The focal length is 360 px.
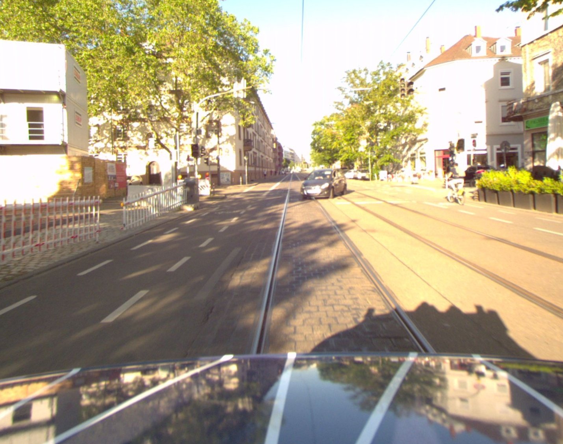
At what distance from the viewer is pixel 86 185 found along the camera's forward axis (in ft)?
64.9

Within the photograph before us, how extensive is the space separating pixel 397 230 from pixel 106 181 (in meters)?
19.9

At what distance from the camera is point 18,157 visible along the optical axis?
1902 cm

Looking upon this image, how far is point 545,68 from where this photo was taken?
1964cm

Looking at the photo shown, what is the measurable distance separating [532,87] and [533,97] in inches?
26.6

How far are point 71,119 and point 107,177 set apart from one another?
4079 millimetres

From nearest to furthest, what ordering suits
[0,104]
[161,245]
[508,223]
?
1. [161,245]
2. [508,223]
3. [0,104]

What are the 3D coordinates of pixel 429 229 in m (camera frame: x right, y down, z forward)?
(3.78, 0.17, 9.15)

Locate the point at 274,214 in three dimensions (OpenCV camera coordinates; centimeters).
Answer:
(-27, -32, 1376)

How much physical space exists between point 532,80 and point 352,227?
18827 mm

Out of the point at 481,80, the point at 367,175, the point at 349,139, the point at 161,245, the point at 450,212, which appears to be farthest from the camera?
the point at 349,139

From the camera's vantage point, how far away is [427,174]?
3856 centimetres

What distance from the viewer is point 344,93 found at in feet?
132

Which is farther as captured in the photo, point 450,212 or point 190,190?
point 190,190

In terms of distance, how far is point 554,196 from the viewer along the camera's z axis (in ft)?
35.9

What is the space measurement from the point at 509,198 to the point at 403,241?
8.01m

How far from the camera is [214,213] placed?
15.5 meters

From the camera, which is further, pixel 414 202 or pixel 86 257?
pixel 414 202

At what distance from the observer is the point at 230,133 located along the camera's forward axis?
40.4 metres

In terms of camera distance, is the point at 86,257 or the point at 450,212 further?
the point at 450,212

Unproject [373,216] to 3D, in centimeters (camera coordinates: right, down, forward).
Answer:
(308, -23, 1205)

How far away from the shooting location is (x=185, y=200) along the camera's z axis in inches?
633

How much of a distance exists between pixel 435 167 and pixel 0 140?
3615 cm
